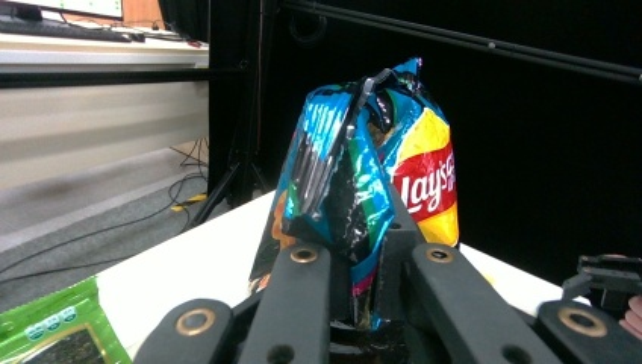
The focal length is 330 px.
Query: How do the green packet at <52, 325> and the crinkled chip bag at <356, 175> compare, which is closer to the camera?
Result: The crinkled chip bag.
Query: whether the point at <557, 34> is farther from the viewer than the point at <76, 334>
Result: Yes.
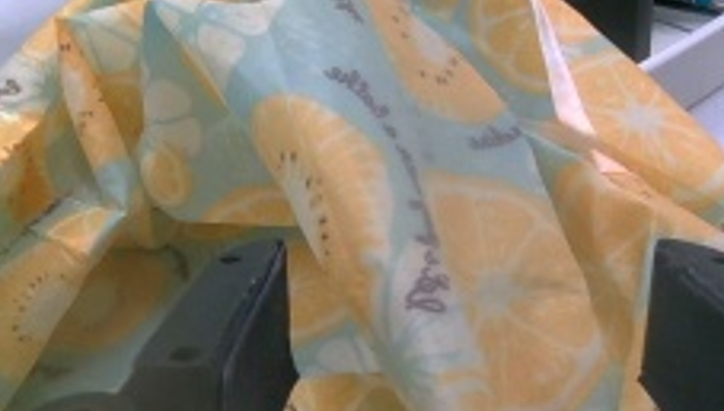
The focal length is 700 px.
Query: How do the fruit-print bag at <371, 183> and the point at <706, 399> compare, which is closer to the camera?
Result: The point at <706, 399>.
Query: whether the point at <416, 320> is farther from the viewer than the point at <148, 403>
Result: Yes.
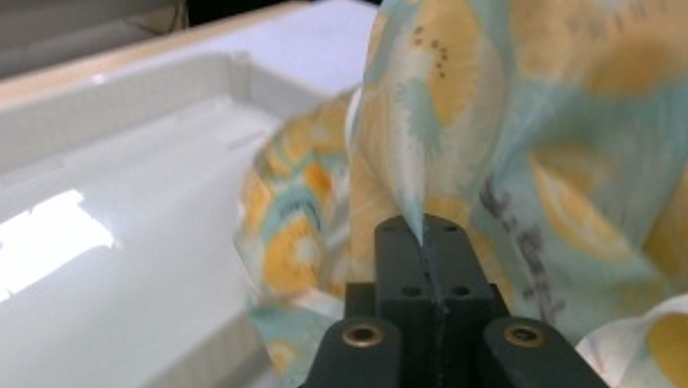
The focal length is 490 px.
Query: How do the tray at <57, 237> and the point at <471, 327> compare, which is closer to the camera?
Result: The point at <471, 327>.
Query: whether the point at <35, 55> is farther from the viewer than the point at <169, 144>
Result: Yes.
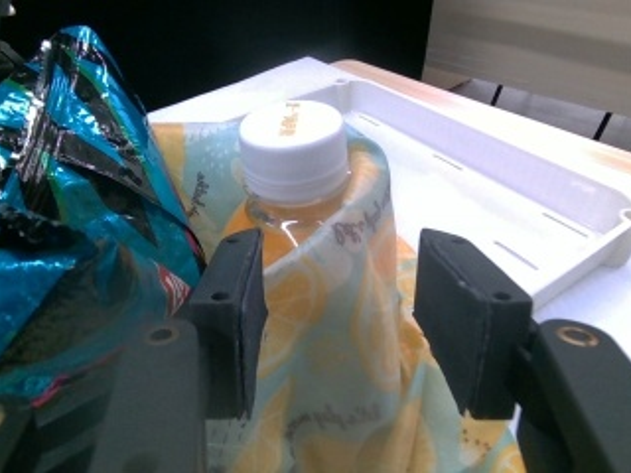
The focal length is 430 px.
Query: How do the bottle at <294, 166> and the point at <318, 361> compare, which is closer to the camera?
Result: The bottle at <294, 166>.
Query: whether the point at <480, 395> is farther from the viewer than the point at <36, 89>
Result: No.
